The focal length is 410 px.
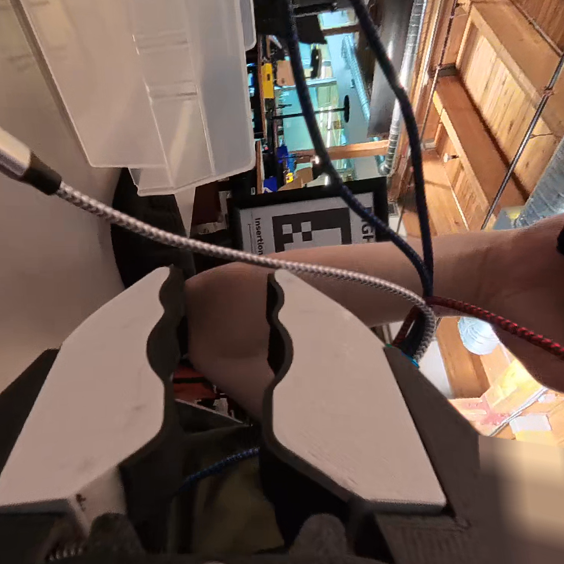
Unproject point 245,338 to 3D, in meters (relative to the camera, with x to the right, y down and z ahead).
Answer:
(-0.034, 0.051, 0.354)

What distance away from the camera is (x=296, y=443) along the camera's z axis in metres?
0.071

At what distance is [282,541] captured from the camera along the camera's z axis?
1.217 ft

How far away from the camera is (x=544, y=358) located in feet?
0.726

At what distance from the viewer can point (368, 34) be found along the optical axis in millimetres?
181

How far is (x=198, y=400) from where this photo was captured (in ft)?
5.703

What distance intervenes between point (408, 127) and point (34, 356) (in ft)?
0.641

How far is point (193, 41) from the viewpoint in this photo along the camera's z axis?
195 mm

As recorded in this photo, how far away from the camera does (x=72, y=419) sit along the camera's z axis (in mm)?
70

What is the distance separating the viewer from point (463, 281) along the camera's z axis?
259 mm

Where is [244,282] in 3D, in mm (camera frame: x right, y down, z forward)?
(-34, 2, 342)

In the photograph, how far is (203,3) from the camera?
0.184m

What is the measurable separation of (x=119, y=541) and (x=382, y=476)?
0.042m

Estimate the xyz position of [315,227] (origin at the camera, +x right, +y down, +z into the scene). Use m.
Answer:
(0.058, -0.106, 0.841)
